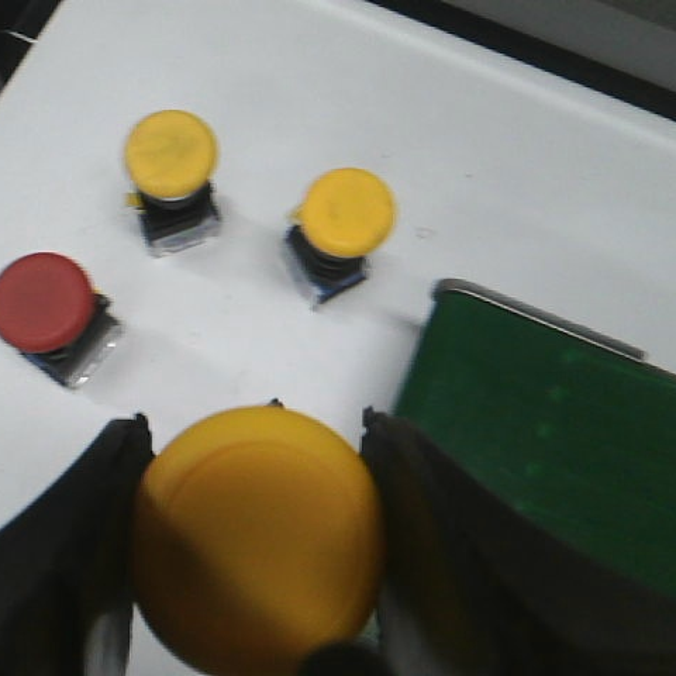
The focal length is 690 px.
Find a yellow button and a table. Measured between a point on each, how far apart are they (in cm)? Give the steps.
Yellow button: pixel (258, 527), depth: about 9.8 cm
Table: pixel (393, 85), depth: about 39.3 cm
Offset across the image: about 17.6 cm
Depth offset = 39.3 - 9.8 = 29.5 cm
Total distance = sqrt(offset across the image^2 + depth offset^2) = sqrt(17.6^2 + 29.5^2) = 34.4 cm
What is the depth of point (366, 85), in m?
0.392
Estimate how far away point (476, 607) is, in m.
0.077
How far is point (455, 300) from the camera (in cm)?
28.5
